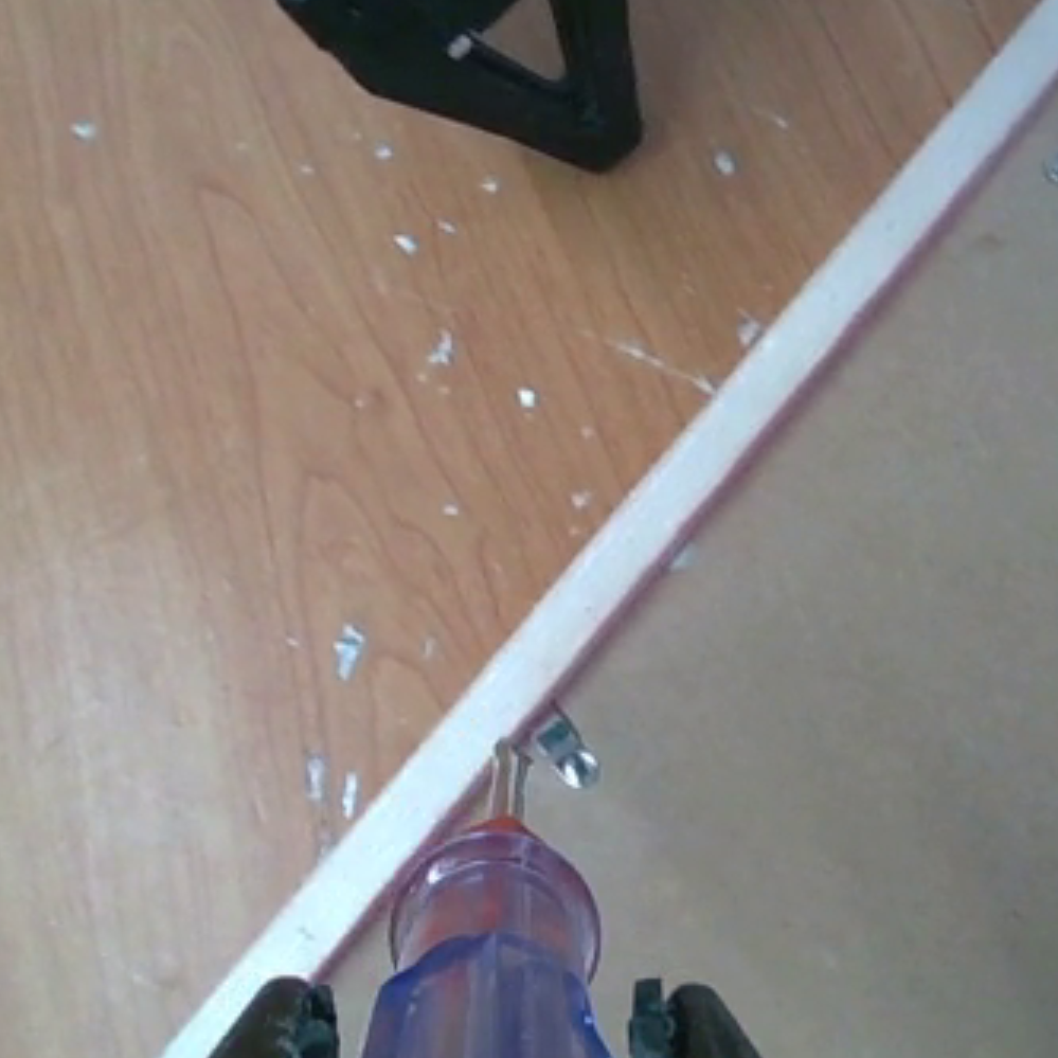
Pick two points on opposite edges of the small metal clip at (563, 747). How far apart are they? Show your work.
True size ≈ 1.8 cm
Edges: (540, 722), (593, 781)
Size in the image = sqrt((593 - 540)^2 + (781 - 722)^2) = 79 px
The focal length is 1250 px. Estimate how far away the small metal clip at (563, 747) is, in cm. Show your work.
Distance from the camera = focal length * true size / size in the image = 1250 * 1.8 / 79 = 28.5 cm
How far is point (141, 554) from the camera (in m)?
0.312
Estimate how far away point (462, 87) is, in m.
0.269
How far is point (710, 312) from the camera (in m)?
0.301
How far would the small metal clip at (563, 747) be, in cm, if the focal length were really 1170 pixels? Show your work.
Distance from the camera = focal length * true size / size in the image = 1170 * 1.8 / 79 = 26.7 cm
